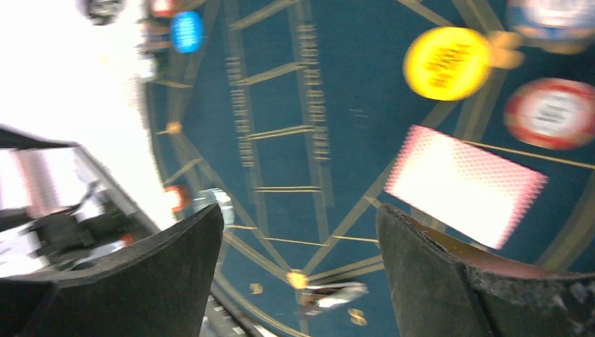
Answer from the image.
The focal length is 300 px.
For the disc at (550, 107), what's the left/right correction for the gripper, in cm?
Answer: 15.0 cm to the right
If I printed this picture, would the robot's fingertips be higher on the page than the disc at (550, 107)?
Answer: no
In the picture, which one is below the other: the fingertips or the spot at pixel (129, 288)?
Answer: the spot at pixel (129, 288)
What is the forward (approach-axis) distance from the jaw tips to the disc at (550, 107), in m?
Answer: 0.063 m
